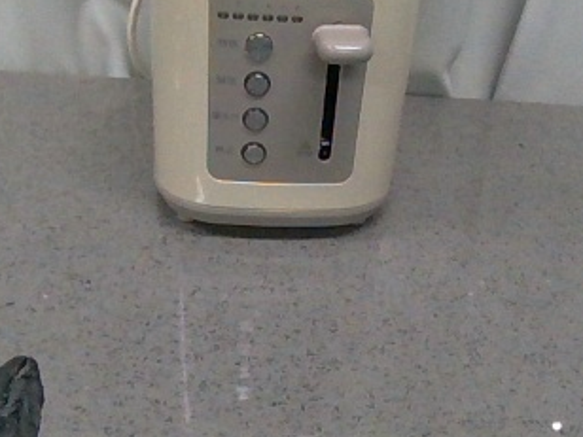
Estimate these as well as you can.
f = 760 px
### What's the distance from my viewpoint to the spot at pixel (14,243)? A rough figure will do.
46cm.

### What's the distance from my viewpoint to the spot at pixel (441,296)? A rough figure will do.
45cm.

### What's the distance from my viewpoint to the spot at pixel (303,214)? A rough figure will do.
47cm.

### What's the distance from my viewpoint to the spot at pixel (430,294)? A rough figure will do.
45cm.

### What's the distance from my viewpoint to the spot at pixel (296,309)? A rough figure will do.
43cm.

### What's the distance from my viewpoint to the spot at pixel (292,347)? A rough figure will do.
40cm.

